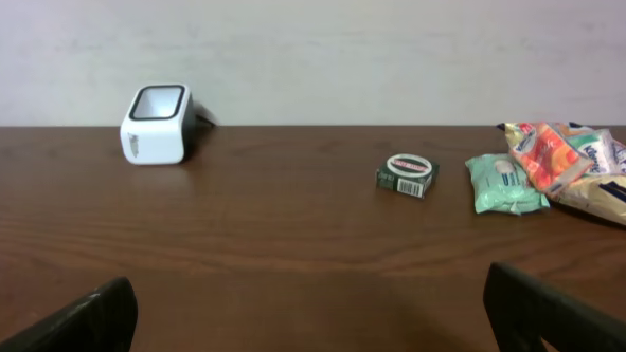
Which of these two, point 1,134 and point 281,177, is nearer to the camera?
point 281,177

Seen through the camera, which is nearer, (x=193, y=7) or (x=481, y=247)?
(x=481, y=247)

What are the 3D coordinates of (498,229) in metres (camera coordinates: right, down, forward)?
(0.199, 0.058, 0.375)

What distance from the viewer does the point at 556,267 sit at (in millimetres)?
329

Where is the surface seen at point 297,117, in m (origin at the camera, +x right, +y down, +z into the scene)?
(-0.029, -0.105, 0.618)

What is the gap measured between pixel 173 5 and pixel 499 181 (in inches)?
20.61

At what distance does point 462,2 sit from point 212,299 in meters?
0.532

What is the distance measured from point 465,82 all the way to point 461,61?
1.48 inches

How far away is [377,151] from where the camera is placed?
0.534m

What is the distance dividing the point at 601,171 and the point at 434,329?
0.807ft

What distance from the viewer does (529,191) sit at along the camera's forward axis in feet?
1.259

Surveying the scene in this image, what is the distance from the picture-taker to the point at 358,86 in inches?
23.09

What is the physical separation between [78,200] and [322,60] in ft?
1.343

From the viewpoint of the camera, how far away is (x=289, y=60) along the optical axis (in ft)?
1.852

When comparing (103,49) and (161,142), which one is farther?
(103,49)

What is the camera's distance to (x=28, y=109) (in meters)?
0.618

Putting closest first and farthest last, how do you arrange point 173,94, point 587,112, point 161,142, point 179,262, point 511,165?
point 179,262 → point 511,165 → point 161,142 → point 173,94 → point 587,112

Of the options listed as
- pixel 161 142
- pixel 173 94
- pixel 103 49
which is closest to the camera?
pixel 161 142

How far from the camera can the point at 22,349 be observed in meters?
0.060

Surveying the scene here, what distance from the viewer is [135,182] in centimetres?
46.6

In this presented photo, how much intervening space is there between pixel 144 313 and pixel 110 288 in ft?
0.782

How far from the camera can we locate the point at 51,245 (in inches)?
14.03

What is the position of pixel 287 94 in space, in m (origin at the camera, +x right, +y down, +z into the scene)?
(-0.045, -0.142, 0.595)
